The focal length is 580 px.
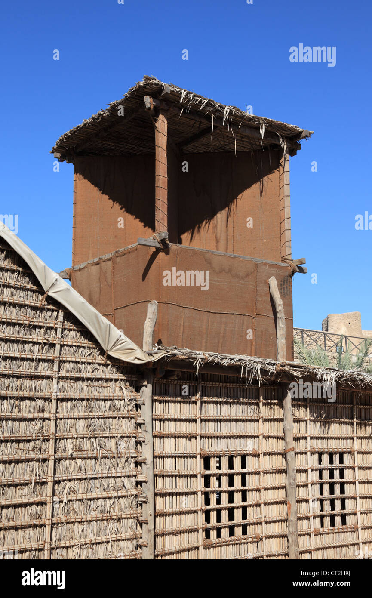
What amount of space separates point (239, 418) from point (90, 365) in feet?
7.28

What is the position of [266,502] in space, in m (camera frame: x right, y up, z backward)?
(1.06, -2.66, -7.60)

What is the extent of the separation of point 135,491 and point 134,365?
55.1 inches

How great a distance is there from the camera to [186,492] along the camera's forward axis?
681 cm

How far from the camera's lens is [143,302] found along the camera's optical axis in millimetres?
7398

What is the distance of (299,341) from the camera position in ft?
56.0

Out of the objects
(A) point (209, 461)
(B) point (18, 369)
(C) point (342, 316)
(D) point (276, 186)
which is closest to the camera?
(B) point (18, 369)

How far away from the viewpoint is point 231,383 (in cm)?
755

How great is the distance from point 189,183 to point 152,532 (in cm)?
574

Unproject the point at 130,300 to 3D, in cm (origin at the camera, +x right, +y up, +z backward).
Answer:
(-74, -2, -764)

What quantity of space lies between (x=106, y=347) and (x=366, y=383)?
173 inches

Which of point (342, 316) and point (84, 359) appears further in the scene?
point (342, 316)

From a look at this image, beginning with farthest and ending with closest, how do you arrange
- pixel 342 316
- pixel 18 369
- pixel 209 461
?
1. pixel 342 316
2. pixel 209 461
3. pixel 18 369

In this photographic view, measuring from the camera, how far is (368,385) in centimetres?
894

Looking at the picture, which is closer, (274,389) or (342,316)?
(274,389)

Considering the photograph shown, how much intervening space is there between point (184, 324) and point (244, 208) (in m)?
2.70

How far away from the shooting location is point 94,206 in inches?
373

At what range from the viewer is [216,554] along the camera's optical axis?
23.0ft

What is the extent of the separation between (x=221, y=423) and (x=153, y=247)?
240cm

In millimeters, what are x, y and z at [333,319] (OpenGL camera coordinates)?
(6600, -936, -26047)

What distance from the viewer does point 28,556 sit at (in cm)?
564

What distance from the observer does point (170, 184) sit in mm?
9219
